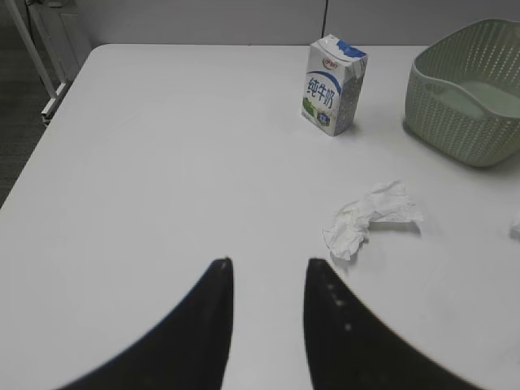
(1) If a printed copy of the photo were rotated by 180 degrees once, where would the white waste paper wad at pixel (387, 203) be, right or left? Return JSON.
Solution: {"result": "left"}
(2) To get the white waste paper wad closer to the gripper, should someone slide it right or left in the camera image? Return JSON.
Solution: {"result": "left"}
